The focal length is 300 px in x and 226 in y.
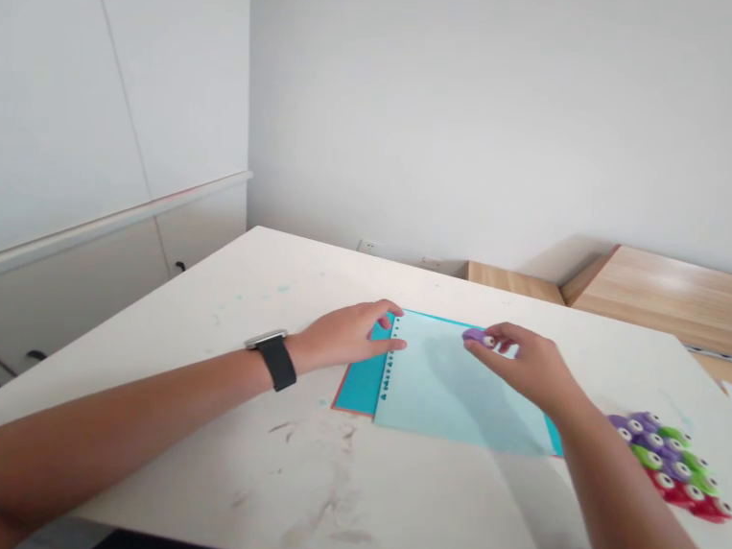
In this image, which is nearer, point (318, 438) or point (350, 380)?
point (318, 438)

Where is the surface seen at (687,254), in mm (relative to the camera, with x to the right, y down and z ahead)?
(1115, -83, 889)

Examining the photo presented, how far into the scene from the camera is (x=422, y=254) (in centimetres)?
124.5

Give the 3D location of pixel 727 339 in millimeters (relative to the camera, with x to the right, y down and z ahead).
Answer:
(1478, 360, 1083)

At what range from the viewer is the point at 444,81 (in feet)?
2.804

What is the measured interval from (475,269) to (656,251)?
0.630 meters

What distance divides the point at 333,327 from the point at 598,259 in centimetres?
113.5

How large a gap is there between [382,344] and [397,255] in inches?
35.01

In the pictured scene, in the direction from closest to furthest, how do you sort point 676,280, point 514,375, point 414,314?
1. point 514,375
2. point 414,314
3. point 676,280

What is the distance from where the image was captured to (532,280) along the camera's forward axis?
1.210 metres

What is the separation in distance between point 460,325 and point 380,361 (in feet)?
0.565

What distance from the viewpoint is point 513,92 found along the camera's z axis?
33.42 inches

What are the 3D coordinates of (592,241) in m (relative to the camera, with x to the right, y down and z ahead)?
(0.819, -0.152, 0.971)

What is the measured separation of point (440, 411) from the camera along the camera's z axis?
40.0 cm

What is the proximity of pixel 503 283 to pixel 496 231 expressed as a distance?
10.77 inches

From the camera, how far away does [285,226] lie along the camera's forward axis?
1232 mm

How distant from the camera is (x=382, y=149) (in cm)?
97.7

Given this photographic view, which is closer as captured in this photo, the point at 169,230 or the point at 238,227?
the point at 169,230

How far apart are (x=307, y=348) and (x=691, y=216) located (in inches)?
51.21

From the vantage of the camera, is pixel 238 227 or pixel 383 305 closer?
pixel 383 305

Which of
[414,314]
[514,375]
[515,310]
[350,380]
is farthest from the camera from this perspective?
[515,310]

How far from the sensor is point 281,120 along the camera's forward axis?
98.2cm

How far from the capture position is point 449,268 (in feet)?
4.098
